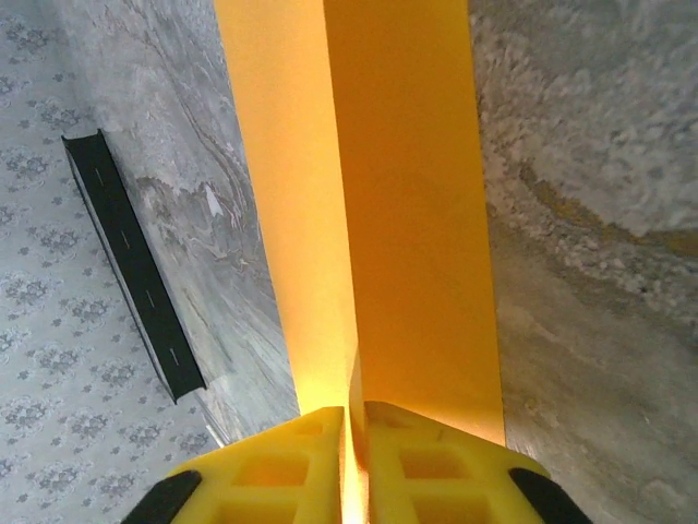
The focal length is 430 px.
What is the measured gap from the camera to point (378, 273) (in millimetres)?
96

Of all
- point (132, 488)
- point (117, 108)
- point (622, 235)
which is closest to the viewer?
point (622, 235)

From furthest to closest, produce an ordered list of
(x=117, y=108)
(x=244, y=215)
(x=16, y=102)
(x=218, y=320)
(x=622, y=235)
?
(x=16, y=102) > (x=117, y=108) > (x=218, y=320) > (x=244, y=215) > (x=622, y=235)

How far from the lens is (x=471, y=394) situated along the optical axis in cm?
9.7

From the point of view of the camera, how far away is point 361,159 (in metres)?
0.089

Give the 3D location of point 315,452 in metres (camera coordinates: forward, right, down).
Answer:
(0.070, -0.006, 0.031)

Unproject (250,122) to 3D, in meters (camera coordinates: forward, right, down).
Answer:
(0.148, -0.035, -0.049)

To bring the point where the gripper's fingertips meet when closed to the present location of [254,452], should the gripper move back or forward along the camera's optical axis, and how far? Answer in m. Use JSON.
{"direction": "back", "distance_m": 0.023}

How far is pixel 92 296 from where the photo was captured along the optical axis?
0.668m

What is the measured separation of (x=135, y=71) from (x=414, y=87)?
256 millimetres

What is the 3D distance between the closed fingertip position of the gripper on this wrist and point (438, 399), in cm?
2.1

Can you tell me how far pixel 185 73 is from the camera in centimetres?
19.1

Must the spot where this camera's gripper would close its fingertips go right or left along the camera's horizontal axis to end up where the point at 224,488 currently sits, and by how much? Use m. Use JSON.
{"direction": "left", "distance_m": 0.019}

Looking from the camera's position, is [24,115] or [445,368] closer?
[445,368]

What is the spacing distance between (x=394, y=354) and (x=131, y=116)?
1.057 ft

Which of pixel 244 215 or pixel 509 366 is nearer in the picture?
pixel 509 366

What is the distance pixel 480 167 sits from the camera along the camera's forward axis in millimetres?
78

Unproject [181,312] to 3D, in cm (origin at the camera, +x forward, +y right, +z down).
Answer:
(50.3, -20.0, 5.9)

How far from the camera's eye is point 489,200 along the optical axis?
7.8 cm

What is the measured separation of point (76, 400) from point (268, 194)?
69.1 cm

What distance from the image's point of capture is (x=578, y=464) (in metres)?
0.083

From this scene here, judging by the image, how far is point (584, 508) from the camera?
3.39 inches

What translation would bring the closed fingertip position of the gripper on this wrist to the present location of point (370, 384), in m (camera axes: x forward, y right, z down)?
(0.011, 0.004, -0.005)

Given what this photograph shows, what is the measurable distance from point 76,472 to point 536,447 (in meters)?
0.799

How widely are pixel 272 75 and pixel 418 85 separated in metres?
0.061

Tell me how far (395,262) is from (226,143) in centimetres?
11.8

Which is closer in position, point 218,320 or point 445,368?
point 445,368
